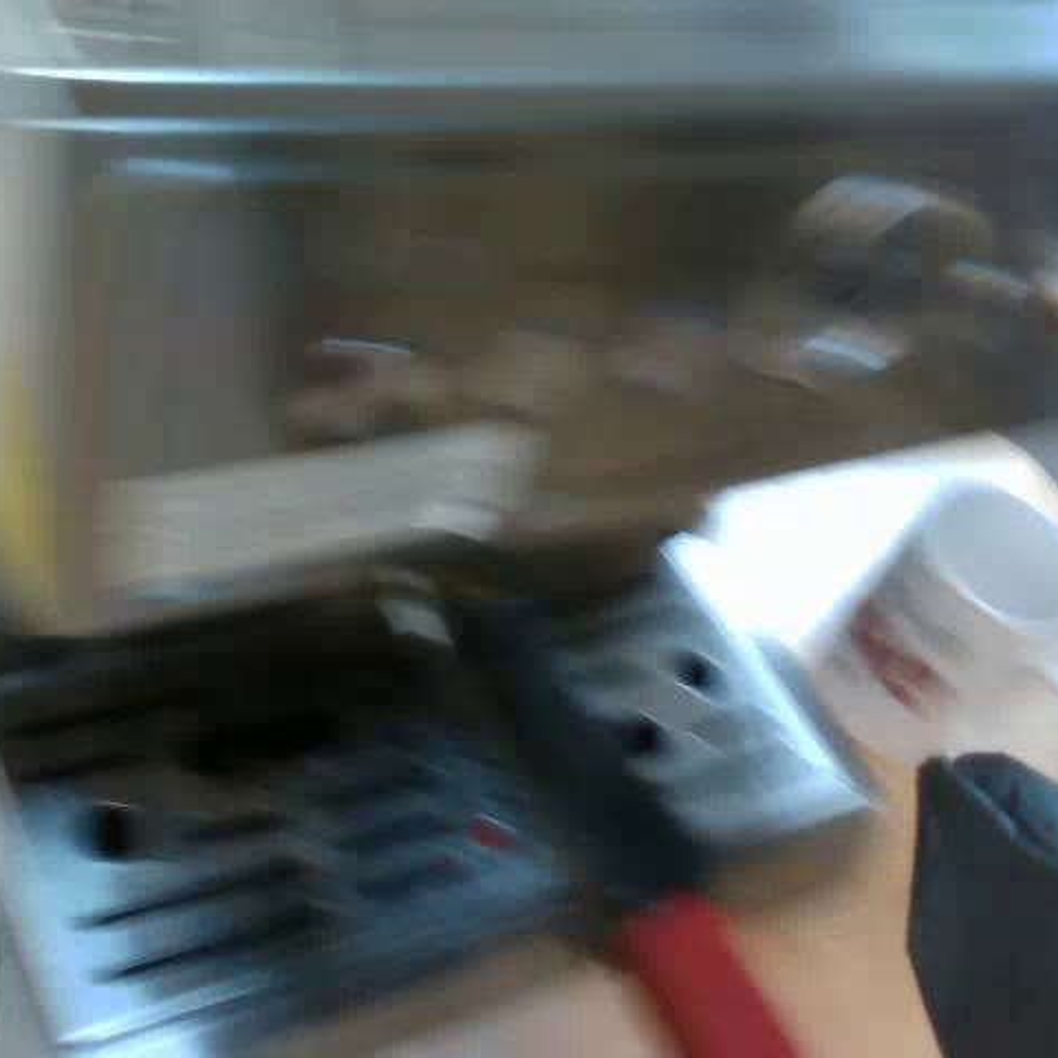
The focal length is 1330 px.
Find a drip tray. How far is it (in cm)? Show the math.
Pixel: (274, 827)
Edges: (208, 629), (320, 1015)
Span in the image = sqrt((320 - 208)^2 + (1015 - 629)^2) = 402 px
Physical span: about 12.7 cm
Depth = focal length * physical span / span in the image = 1330 * 12.7 / 402 = 42.0 cm
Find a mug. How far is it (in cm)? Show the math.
Pixel: (935, 684)
Edges: (933, 502), (981, 728)
Span in the image = sqrt((981 - 933)^2 + (728 - 502)^2) = 231 px
Physical span: about 9.4 cm
Depth = focal length * physical span / span in the image = 1330 * 9.4 / 231 = 54.1 cm
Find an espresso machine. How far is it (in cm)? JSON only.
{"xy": [358, 318], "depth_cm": 19.0}
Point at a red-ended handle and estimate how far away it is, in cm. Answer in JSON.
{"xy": [682, 959], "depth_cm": 24.5}
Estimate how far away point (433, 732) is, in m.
0.43
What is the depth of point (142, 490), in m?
0.20
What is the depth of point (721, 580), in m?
0.52
